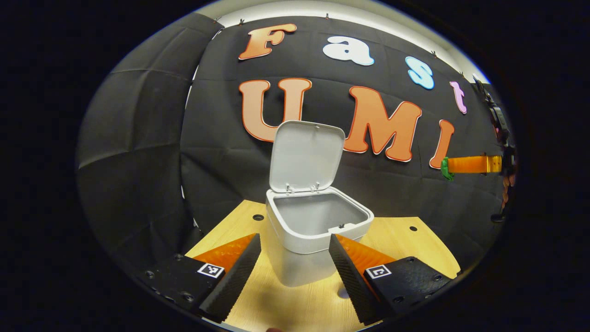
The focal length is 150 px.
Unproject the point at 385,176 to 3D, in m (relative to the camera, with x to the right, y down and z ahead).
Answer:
(0.432, 0.036, 0.609)

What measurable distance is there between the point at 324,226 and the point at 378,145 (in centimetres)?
43.3

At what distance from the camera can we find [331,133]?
375 millimetres

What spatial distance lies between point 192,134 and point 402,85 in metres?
1.046

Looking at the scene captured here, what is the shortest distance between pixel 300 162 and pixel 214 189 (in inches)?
24.00

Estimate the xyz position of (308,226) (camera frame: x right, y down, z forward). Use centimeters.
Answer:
(4.8, 23.0, 49.5)

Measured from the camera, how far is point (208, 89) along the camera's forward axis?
1.691 ft

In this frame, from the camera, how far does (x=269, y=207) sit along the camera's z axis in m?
0.326

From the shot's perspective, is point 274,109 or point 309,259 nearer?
point 309,259

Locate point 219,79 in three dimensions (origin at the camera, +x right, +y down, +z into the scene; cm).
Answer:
(-36.0, -48.9, 50.6)

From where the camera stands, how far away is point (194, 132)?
1.907 ft

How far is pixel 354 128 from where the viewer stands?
1.760 feet

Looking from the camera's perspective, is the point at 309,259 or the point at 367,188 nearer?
the point at 309,259

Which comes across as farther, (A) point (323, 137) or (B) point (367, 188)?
(B) point (367, 188)

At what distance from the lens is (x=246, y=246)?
0.115 meters

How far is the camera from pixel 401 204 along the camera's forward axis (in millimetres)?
659

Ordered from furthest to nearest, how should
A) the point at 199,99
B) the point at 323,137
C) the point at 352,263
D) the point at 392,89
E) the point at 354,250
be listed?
the point at 199,99
the point at 392,89
the point at 323,137
the point at 354,250
the point at 352,263

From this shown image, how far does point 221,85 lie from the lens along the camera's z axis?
0.521 metres

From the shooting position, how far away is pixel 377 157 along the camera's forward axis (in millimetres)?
576

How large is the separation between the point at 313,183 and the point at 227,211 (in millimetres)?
658

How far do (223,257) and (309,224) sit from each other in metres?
0.444

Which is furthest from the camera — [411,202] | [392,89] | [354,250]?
[411,202]

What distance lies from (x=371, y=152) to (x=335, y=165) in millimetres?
259
